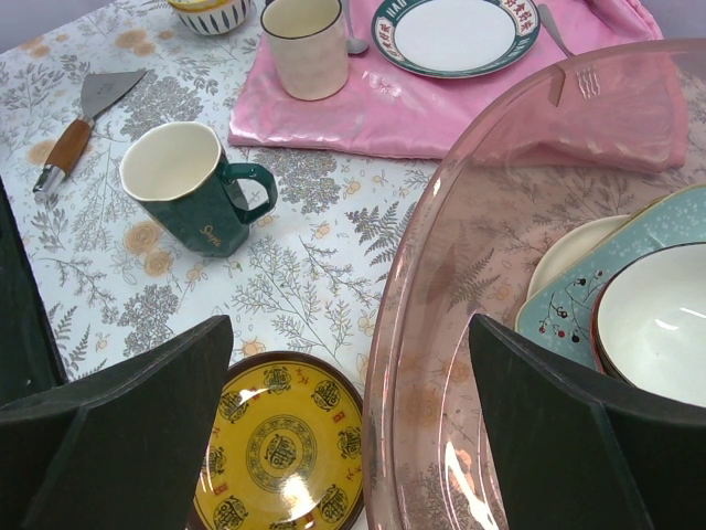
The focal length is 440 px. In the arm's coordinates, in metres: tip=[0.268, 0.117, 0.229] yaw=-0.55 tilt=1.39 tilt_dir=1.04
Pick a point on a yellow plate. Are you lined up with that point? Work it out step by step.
Yellow plate: at (282, 464)
Where the gripper would land if lowered straight down: (363, 373)
Gap right in the picture ≈ -0.072 m
Gap up in the picture ≈ -0.023 m
Picture right, in the arm's axes = (cos(yaw), sin(yaw)) = (cos(-0.55), sin(-0.55)) = (0.853, -0.523)
Picture up, in the arm's axes = (-sin(yaw), cos(yaw)) = (0.523, 0.853)
Move = gap right × picture right + gap up × picture up = -0.072 × (0.853, -0.523) + (-0.023) × (0.523, 0.853) = (-0.073, 0.018) m
New position = tip + move = (0.268, 0.117) + (-0.073, 0.018) = (0.195, 0.135) m
Length of the move = √((-0.073)² + 0.018²) = 0.075 m
Lined up (within 0.02 m)? 0.075 ≥ 0.02, so no
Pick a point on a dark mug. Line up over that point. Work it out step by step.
Dark mug: at (178, 171)
Where the gripper would land if lowered straight down: (363, 373)
Gap right in the picture ≈ -0.153 m
Gap up in the picture ≈ 0.183 m
Picture right, in the arm's axes = (cos(yaw), sin(yaw)) = (cos(-0.55), sin(-0.55)) = (0.853, -0.523)
Picture up, in the arm's axes = (-sin(yaw), cos(yaw)) = (0.523, 0.853)
Move = gap right × picture right + gap up × picture up = -0.153 × (0.853, -0.523) + 0.183 × (0.523, 0.853) = (-0.035, 0.236) m
New position = tip + move = (0.268, 0.117) + (-0.035, 0.236) = (0.233, 0.353) m
Length of the move = √((-0.035)² + 0.236²) = 0.239 m
Lined up to begin with (within 0.02 m)? 0.239 ≥ 0.02, so no
